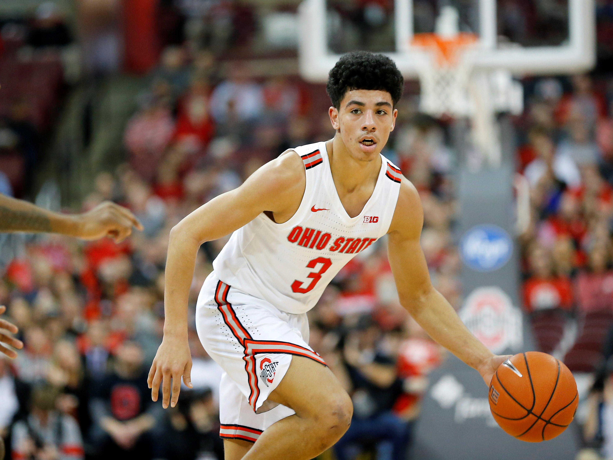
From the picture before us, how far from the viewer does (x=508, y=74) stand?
907 inches

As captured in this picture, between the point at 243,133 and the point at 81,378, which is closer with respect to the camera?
the point at 81,378

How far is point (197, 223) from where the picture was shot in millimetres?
7117

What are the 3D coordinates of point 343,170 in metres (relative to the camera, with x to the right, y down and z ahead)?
(0.18, -0.29, 7.77)

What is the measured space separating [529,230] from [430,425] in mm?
6369

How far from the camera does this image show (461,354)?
825 cm

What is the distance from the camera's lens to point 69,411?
16387 millimetres

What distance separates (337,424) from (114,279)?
14.7 meters

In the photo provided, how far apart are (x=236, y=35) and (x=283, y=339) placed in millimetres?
26900

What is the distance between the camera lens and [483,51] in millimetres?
17704

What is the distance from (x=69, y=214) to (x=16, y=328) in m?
0.86

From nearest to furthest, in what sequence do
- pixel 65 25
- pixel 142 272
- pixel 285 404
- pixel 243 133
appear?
pixel 285 404 → pixel 142 272 → pixel 243 133 → pixel 65 25

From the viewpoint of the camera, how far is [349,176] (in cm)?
781

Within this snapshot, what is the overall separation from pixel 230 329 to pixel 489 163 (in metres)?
11.2

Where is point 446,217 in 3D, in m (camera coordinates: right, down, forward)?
(1.87, -0.17, 21.61)

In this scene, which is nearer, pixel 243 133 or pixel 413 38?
pixel 413 38

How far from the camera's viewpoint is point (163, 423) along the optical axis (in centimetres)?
1571

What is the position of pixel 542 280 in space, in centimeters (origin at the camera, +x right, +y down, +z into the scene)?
(268, 58, 1844)

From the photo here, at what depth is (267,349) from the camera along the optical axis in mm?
7327

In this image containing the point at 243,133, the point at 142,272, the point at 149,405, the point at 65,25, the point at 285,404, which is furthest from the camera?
the point at 65,25

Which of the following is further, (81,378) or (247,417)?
(81,378)

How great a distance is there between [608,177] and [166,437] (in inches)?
363

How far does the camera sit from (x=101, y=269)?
71.7 ft
